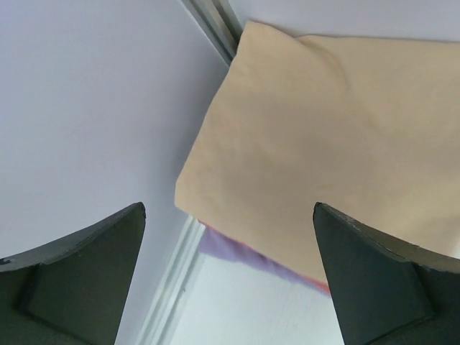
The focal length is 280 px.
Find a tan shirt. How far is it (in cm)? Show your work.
Pixel: (323, 144)
Endpoints: (311, 278), (336, 38)
Span in pixels = √((336 - 311)² + (278 - 38)²) = 241 px
Real span ≈ 24.9 cm
Distance = focal length · real span / span in pixels = 280 · 24.9 / 241 = 28.9 cm
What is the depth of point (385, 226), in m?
0.256
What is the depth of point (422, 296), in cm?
6.5
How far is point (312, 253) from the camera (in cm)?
27.2
